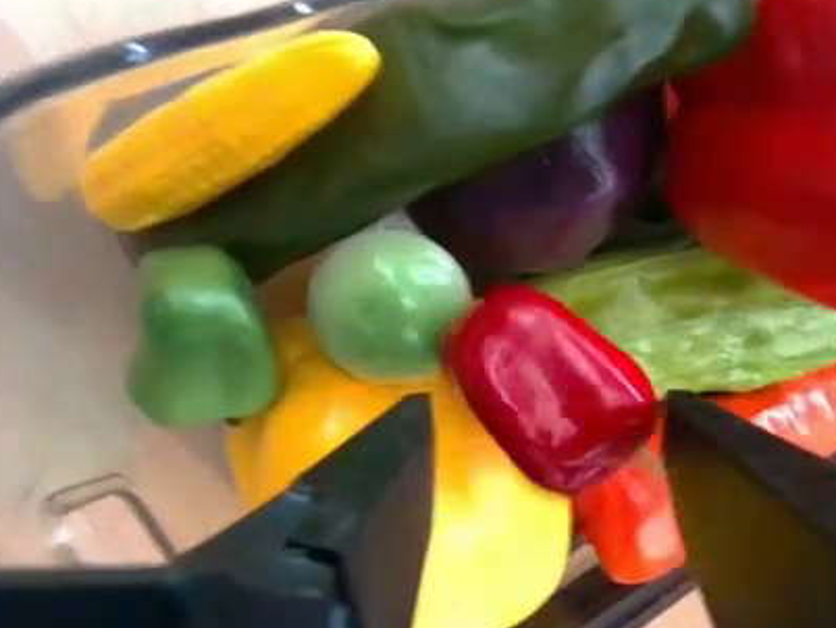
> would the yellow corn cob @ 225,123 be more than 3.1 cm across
no
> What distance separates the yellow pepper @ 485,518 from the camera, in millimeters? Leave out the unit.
140
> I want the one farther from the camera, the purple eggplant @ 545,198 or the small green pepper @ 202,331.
purple eggplant
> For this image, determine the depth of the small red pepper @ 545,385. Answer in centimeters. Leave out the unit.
11.3
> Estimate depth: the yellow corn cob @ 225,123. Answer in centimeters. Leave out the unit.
10.8
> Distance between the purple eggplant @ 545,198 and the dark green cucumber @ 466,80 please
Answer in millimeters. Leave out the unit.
41
